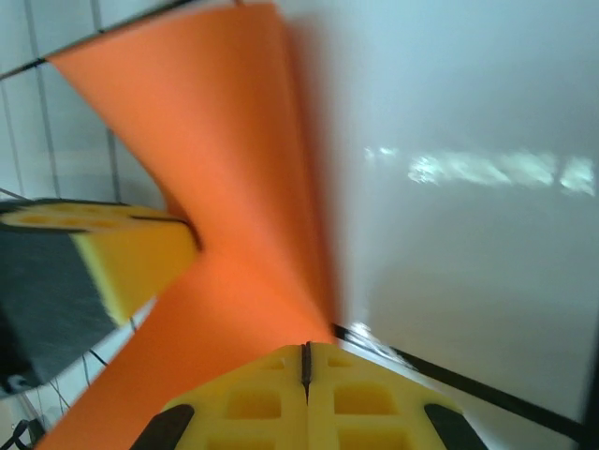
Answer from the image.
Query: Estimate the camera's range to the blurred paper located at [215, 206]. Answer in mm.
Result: Approx. 111 millimetres
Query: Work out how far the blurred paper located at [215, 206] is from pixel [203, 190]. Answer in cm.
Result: Approx. 0.6 centimetres
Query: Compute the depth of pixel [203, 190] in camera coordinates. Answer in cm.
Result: Approx. 11.0 centimetres
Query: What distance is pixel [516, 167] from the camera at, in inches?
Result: Approx. 2.7 inches
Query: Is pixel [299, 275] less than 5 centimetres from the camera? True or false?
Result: False
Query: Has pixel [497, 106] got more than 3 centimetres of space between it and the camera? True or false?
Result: True
